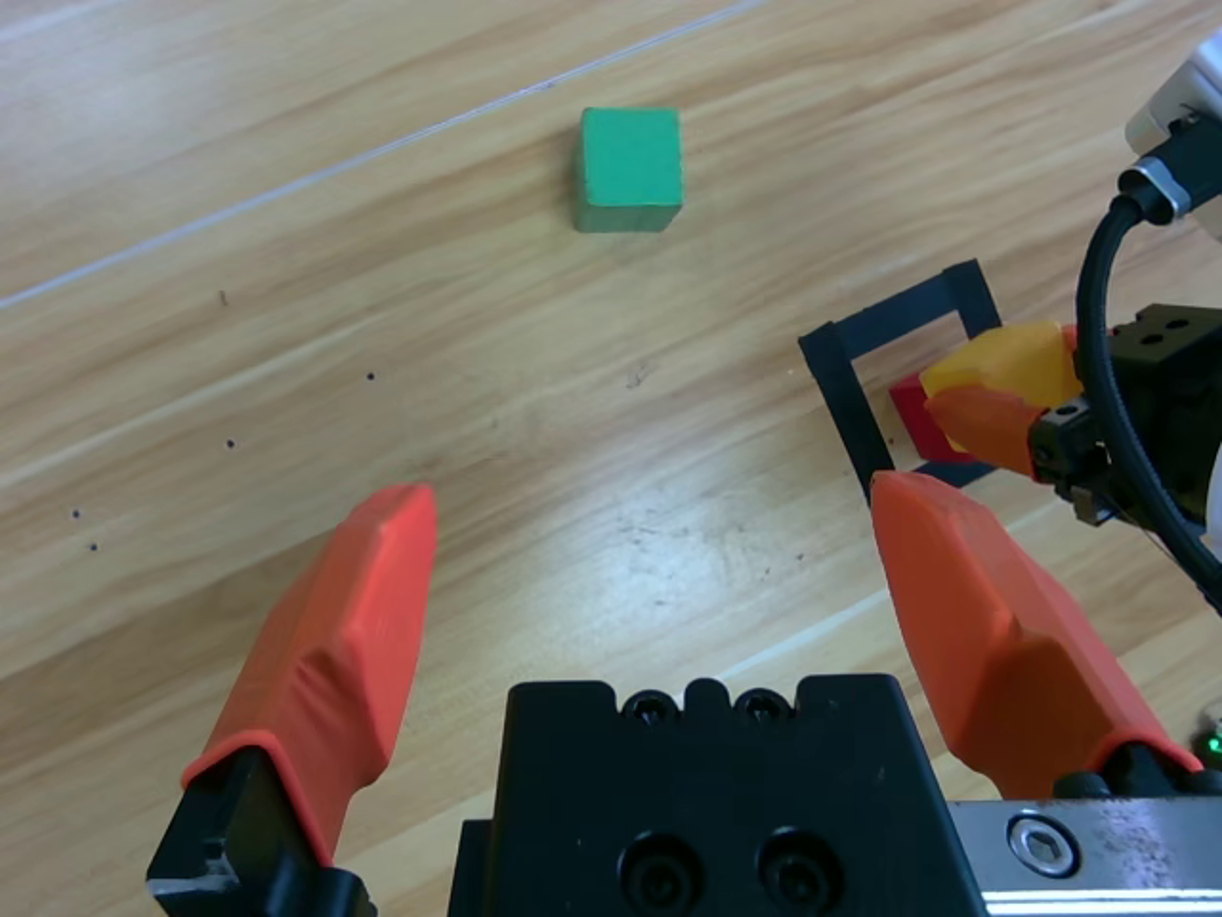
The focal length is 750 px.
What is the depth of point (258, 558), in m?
0.329
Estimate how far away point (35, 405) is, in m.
0.315
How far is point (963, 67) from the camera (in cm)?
36.8
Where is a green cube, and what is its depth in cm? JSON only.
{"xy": [631, 167], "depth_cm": 30.6}
